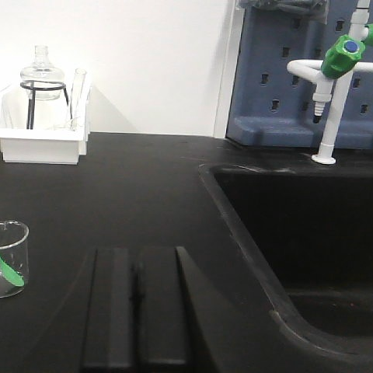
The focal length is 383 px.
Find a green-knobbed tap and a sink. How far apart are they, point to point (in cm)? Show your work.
Green-knobbed tap: pixel (342, 54), depth ≈ 49.7 cm
Sink: pixel (307, 234), depth ≈ 75.9 cm
Gap in the image plane ≈ 28.1 cm
Depth gap = 75.9 − 49.7 = 26.2 cm
Total distance = √(gap in the image plane² + depth gap²) = √(28.1² + 26.2²) = 38.4 cm
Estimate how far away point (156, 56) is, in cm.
82.8
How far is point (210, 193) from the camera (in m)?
0.60
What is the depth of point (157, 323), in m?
0.09
